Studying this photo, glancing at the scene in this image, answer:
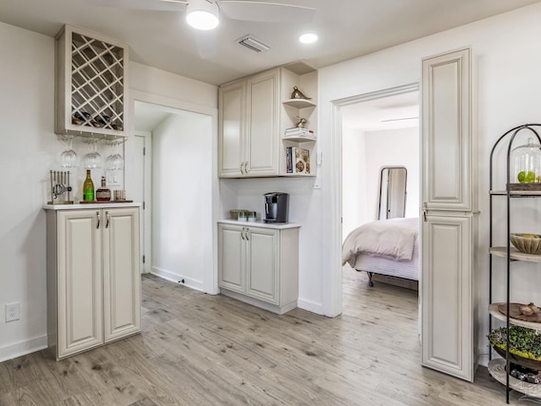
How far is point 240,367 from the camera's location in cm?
229

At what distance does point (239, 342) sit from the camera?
2.66m

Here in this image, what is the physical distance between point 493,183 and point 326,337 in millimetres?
1730

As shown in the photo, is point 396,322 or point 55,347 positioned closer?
point 55,347

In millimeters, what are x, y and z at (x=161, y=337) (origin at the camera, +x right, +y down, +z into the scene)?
(-921, 1126, 2745)

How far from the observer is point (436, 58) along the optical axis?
2.24 metres

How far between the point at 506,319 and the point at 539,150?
1.07m

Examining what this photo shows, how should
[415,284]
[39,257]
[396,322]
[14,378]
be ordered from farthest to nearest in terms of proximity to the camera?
[415,284], [396,322], [39,257], [14,378]

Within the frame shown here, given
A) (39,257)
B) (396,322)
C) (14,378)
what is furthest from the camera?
(396,322)

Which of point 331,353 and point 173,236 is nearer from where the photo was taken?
point 331,353

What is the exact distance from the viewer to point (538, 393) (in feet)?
6.17

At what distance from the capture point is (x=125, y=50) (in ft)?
8.96

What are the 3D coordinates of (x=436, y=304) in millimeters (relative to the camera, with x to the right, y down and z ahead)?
(1131, 693, 2256)

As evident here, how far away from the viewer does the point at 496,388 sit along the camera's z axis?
6.75ft

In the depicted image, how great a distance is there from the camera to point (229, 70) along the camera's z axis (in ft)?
11.0

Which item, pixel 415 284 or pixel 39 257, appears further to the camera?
pixel 415 284

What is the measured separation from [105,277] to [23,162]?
106 centimetres

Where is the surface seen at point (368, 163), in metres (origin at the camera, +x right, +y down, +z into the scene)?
(2.12, -0.87, 7.17)

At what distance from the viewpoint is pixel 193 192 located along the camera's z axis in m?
4.17

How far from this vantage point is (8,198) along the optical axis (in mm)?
2386

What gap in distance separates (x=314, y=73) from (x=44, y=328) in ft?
10.8

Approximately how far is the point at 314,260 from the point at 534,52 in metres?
2.36

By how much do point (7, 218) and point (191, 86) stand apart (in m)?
2.13
